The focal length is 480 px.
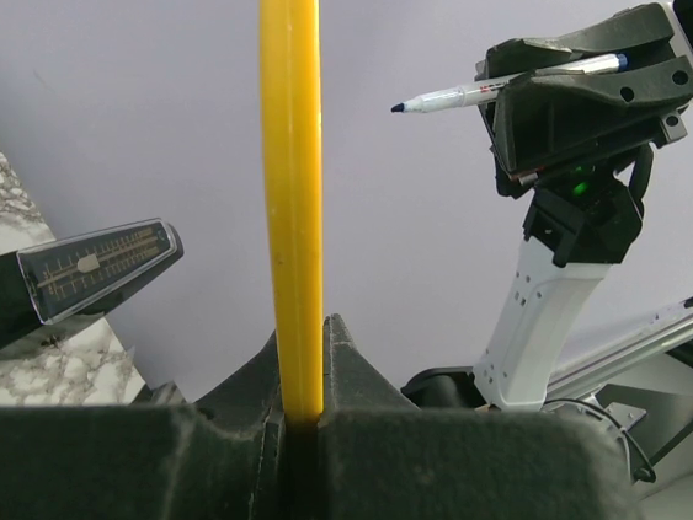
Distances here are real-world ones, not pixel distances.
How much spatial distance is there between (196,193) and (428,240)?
0.369 metres

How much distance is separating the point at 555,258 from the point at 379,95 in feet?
1.365

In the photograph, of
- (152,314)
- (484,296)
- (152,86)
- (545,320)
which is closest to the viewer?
(545,320)

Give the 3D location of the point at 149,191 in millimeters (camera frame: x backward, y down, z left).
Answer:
(-711, -103, 294)

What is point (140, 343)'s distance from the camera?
754 millimetres

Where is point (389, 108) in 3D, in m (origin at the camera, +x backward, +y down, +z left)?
(-0.723, -0.227, -0.064)

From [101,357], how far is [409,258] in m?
0.472

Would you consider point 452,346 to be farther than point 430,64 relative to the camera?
Yes

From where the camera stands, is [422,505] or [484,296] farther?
[484,296]

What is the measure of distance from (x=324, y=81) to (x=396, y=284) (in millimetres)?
333

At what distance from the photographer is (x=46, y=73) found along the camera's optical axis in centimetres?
66.1

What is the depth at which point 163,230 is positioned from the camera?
481mm

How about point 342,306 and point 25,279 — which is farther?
point 342,306

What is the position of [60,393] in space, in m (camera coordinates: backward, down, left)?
(-0.524, 0.149, 0.317)

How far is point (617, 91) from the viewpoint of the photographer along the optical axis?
24.4cm

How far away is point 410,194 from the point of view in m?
0.758

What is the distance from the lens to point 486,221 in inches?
30.80

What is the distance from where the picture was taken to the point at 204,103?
27.39 inches

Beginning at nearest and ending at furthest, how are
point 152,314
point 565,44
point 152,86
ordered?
point 565,44
point 152,86
point 152,314

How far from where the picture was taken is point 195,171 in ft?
2.342

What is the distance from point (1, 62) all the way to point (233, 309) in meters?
0.474

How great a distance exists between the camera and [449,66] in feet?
2.361

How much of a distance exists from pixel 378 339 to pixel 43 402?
48.5cm
